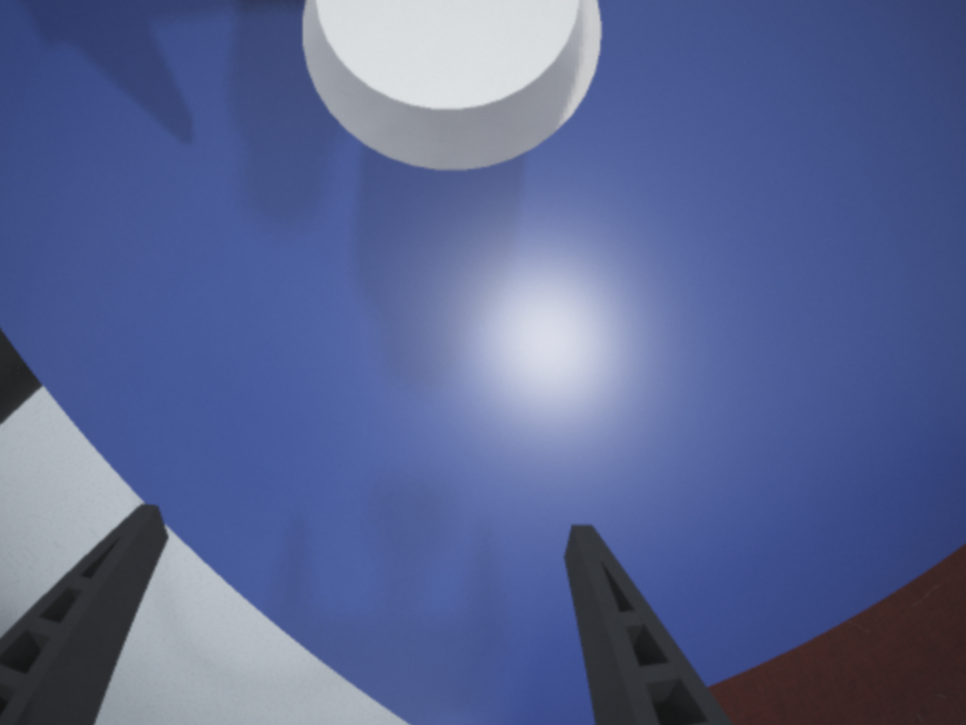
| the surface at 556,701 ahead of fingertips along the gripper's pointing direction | 0.124 meters |
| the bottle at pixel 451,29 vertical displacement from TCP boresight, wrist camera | Up 0.080 meters |
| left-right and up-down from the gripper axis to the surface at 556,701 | Right 0.101 meters, then down 0.295 meters |
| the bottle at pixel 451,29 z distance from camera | 0.053 meters |
